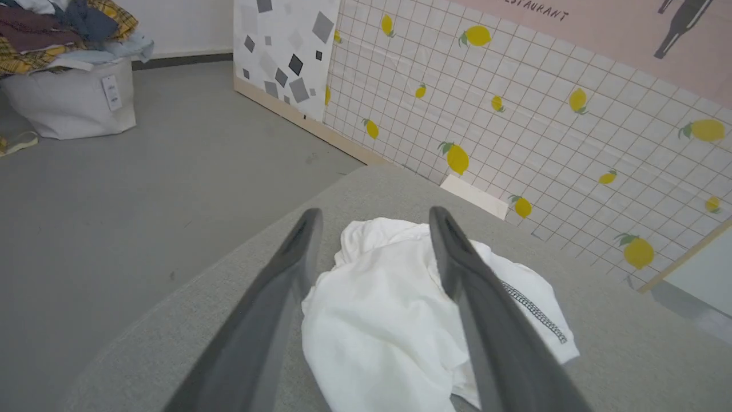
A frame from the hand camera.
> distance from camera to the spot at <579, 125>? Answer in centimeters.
74.2 centimeters.
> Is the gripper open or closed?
It is open.
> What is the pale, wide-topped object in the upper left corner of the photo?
It is a white bag or basket heaped with clothes or fabric.
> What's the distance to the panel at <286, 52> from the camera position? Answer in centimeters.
114.3 centimeters.
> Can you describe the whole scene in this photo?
A gripper's two dark fingers reach over a grey surface where a crumpled white piece of fabric lies. Behind it is a white tiled-pattern backdrop decorated with yellow lemons, with a pink band along its top. At the upper left, a white container is piled with clothes or fabric on a grey floor.
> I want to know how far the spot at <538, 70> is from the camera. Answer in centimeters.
74.1 centimeters.
